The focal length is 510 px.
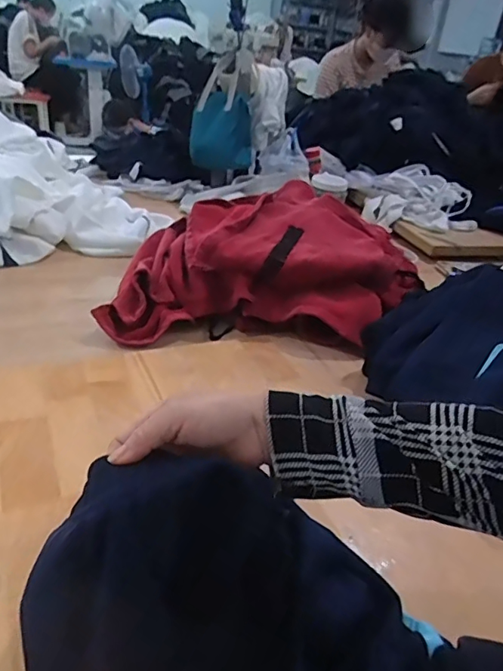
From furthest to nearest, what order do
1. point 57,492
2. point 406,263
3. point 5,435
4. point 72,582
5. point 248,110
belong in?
point 248,110 → point 406,263 → point 5,435 → point 57,492 → point 72,582

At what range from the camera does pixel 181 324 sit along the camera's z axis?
0.804 m

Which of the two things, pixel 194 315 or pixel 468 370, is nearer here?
pixel 468 370

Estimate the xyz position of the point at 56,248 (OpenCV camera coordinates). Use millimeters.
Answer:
(-389, -173, 1024)

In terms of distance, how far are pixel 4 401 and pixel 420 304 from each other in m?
0.609

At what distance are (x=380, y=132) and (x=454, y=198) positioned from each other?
287 mm

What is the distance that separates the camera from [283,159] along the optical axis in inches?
50.16

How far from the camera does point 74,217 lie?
1.033m

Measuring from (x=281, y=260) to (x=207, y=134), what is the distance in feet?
2.126

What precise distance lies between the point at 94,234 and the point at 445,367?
0.716 m

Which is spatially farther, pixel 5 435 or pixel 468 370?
pixel 468 370

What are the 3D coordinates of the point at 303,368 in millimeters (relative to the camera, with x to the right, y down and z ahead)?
(78, 49, 761)

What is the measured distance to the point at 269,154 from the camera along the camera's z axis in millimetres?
1296

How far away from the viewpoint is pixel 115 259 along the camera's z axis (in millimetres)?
1019

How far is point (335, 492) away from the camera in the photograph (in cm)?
36.7

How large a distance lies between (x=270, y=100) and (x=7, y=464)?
3.600ft

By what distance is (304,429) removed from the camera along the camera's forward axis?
36.7 cm

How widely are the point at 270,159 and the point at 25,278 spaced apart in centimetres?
66.7

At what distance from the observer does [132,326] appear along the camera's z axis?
779mm

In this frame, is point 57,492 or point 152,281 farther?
point 152,281

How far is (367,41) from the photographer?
2006 mm

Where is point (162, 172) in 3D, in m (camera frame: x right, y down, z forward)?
(-0.241, -0.442, 1.401)

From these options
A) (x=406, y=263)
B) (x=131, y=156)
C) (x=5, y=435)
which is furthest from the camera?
(x=131, y=156)
